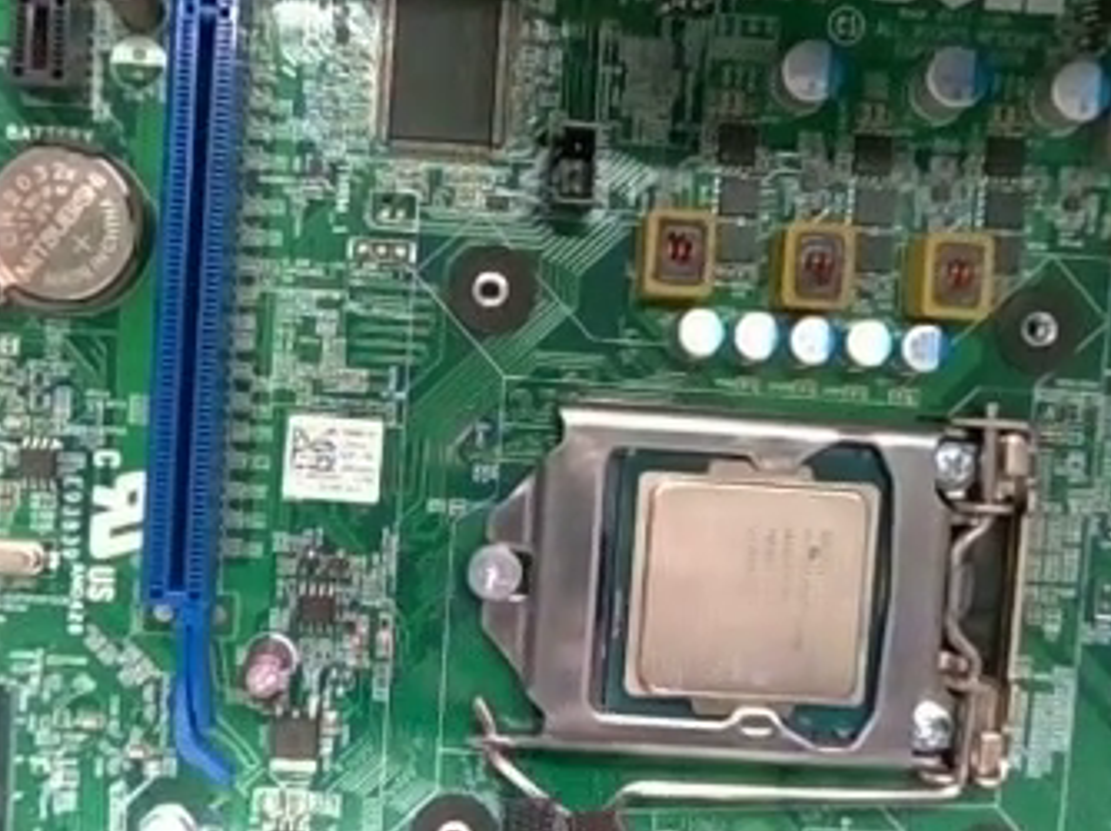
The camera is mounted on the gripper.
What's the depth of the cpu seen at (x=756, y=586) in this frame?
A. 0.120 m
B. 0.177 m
B.

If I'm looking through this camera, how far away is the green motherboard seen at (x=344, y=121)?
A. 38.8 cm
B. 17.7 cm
B.

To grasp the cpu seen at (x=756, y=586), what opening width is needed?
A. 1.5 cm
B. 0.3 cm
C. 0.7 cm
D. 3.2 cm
D.

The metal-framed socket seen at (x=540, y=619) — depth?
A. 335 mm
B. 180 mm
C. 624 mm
B.

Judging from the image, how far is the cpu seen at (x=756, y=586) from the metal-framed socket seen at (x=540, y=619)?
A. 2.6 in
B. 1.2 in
B.

